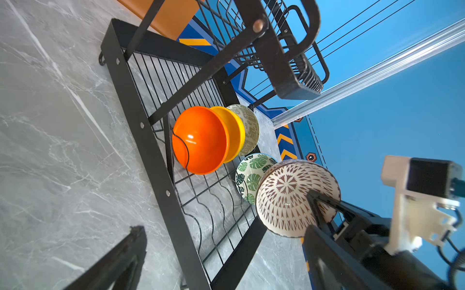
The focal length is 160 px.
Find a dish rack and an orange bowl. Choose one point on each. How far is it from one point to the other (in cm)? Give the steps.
Dish rack: at (167, 77), depth ~ 36.9 cm
Orange bowl: at (201, 129), depth ~ 30.6 cm
Gap across the image ~ 14.4 cm
Depth gap = 36.9 - 30.6 = 6.3 cm
Straight-line distance = sqrt(gap across the image**2 + depth gap**2) = sqrt(14.4**2 + 6.3**2) = 15.7 cm
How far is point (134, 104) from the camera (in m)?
0.228
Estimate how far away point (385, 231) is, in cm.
17.5
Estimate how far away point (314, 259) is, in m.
0.089
